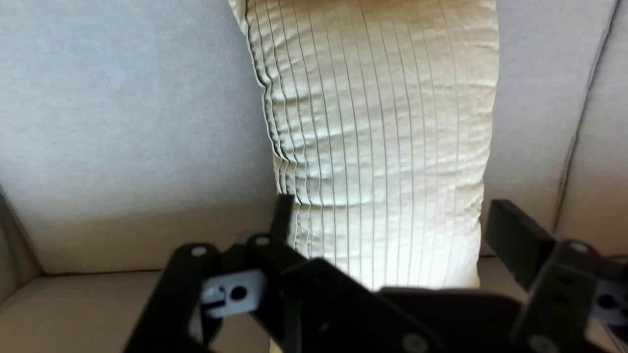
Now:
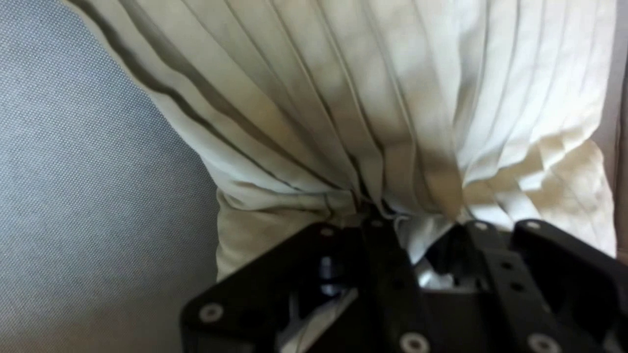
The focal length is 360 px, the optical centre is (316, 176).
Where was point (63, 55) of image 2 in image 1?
[238, 97]
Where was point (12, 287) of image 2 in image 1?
[196, 189]
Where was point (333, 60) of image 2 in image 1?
[340, 144]
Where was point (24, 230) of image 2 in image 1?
[206, 166]
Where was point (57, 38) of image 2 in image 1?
[238, 90]
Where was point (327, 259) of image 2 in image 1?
on the gripper
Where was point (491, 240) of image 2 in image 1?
on the gripper
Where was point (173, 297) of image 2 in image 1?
[260, 212]
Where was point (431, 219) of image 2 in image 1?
moved
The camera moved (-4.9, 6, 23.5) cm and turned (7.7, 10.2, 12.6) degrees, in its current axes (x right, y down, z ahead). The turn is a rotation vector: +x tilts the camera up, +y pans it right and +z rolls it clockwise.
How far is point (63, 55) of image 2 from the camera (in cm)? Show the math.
Same point in image 1: (238, 97)
Lens distortion: small
Corrected for the turn = (238, 97) rotated by (-7.7, -10.2, -12.6) degrees = (159, 170)
Disparity in y = 170 − 55 = 115 px
Pixels from centre = 170 − 176 = -6 px
Depth = (focal length × move down − pixels from centre × move ahead) ÷ disparity = (360 × 6 − (-6) × 23.5) ÷ 115 = (2160 − (-141)) ÷ 115 = 2301 ÷ 115 = 20.0 cm
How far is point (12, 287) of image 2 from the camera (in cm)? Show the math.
Same point in image 1: (196, 189)
Lens distortion: small
Corrected for the turn = (196, 189) rotated by (-7.7, -10.2, -12.6) degrees = (129, 277)
Disparity in x = 129 − 12 = 117 px
Pixels from centre = 129 − 316 = -187 px
Depth = (focal length × move right − pixels from centre × move ahead) ÷ disparity = (360 × (-4.9) − (-187) × 23.5) ÷ 117 = (-1764 − (-4394.5)) ÷ 117 = 2630.5 ÷ 117 = 22.5 cm
